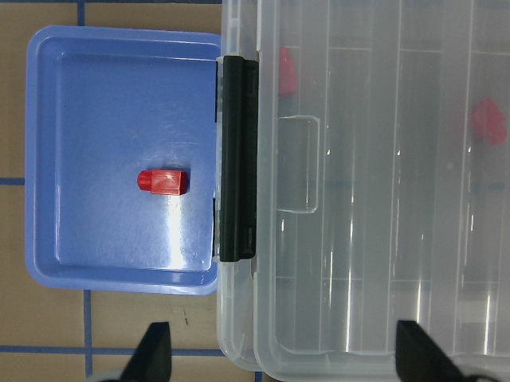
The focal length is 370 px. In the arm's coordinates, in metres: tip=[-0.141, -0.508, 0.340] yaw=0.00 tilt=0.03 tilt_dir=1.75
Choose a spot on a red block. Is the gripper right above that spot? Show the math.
Red block: pixel (163, 181)
Spot straight below the gripper: (267, 216)
Error right in the image ≈ -0.131 m
Error up in the image ≈ 0.049 m
Image right, in the arm's axes = (cos(yaw), sin(yaw)) = (cos(0.00), sin(0.00)) = (1.000, 0.000)
Image up, in the arm's axes = (-sin(yaw), cos(yaw)) = (0.000, 1.000)
Move = error right × image right + error up × image up = -0.131 × (1.000, 0.000) + 0.049 × (0.000, 1.000) = (-0.131, 0.049) m
New position = tip + move = (-0.141, -0.508) + (-0.131, 0.049) = (-0.272, -0.459) m
Distance to move = √((-0.131)² + 0.049²) = 0.140 m
Lined up (within 0.02 m)? 0.140 ≥ 0.02, so no
